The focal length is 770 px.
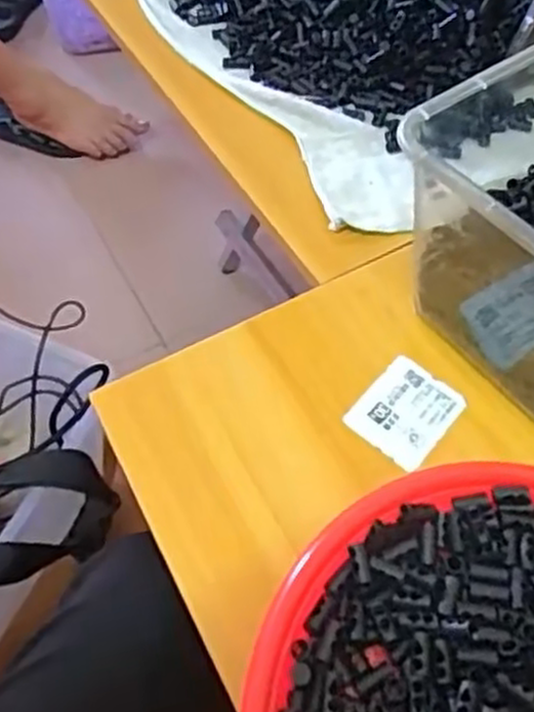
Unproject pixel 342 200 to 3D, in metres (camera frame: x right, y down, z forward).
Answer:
(0.055, -0.113, 0.534)

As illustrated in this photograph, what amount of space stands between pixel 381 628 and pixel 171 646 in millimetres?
120

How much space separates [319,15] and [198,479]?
40.3cm

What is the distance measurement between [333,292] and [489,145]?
189 millimetres

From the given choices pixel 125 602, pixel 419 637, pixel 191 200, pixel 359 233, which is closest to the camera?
pixel 419 637

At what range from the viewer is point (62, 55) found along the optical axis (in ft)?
4.509

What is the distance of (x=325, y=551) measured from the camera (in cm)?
38.9

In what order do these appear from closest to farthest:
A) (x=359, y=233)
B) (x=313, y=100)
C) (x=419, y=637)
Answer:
(x=419, y=637)
(x=359, y=233)
(x=313, y=100)

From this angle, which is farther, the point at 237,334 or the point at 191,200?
the point at 191,200

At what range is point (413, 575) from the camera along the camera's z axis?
15.26 inches

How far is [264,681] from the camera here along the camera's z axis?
36.4 cm

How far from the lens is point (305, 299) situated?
49.5 cm

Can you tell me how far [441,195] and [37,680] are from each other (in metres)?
0.380

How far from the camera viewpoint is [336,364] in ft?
1.570

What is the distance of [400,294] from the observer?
0.500m

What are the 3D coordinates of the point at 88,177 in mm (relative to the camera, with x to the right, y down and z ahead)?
(-291, -297, 1242)

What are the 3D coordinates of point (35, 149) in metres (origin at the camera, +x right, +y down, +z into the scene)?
(-0.381, -0.346, 1.247)

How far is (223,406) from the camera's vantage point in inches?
18.27

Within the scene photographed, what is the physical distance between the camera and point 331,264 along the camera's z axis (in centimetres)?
53.0

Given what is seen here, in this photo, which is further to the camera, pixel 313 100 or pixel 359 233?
pixel 313 100

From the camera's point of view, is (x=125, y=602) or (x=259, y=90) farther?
(x=259, y=90)

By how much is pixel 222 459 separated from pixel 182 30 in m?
0.399

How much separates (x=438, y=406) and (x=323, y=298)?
3.94 inches
